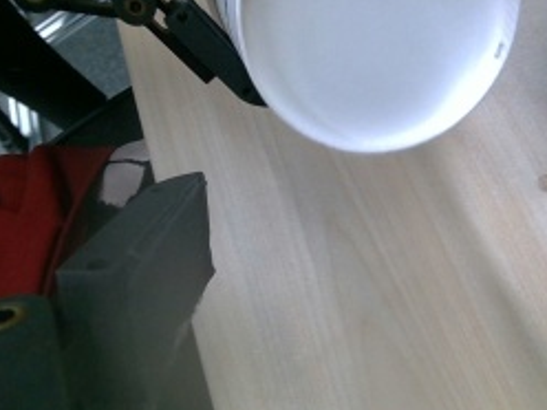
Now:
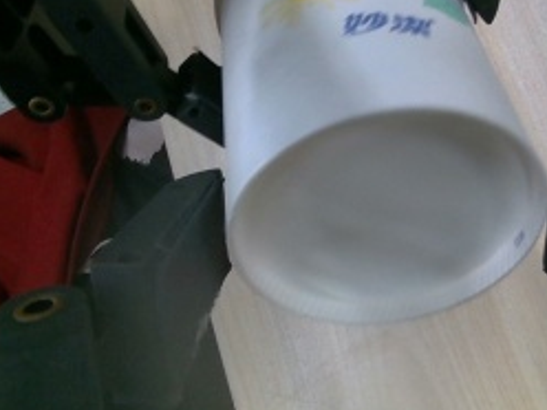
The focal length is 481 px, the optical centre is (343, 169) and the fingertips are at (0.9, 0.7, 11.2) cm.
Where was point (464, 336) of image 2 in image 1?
[436, 314]
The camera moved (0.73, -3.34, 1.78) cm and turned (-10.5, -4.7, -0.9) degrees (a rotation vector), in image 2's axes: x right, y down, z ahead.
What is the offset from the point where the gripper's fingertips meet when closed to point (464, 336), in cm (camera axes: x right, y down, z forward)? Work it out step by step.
In image 1: (436, 314)
Lens distortion: small
With the camera's turn undone = (436, 314) rotated by (10.5, 4.7, 0.9) degrees = (472, 225)
Disparity in y = 225 - 336 = -111 px
Pixels from centre = 225 - 169 = 56 px
Depth = (focal length × move down - pixels from centre × move ahead) / disparity = (481 × (-3.34) - 56 × 1.78) / (-111) = (-1606.54 - 99.68) / (-111) = -1706.22 / (-111) = 15.4 cm
Right of the camera = (x - centre x) × depth / focal length = (464 - 343) × 15.4 / 481 = 3.9 cm
Down from the camera = (y - centre y) × depth / focal length = (336 - 169) × 15.4 / 481 = 5.3 cm
From the fingertips = (right, down, depth) - fingertips = (3.9, 5.3, 15.4) - (0.9, 0.7, 11.2) = (3.0, 4.6, 4.2) cm
Between the fingers? no
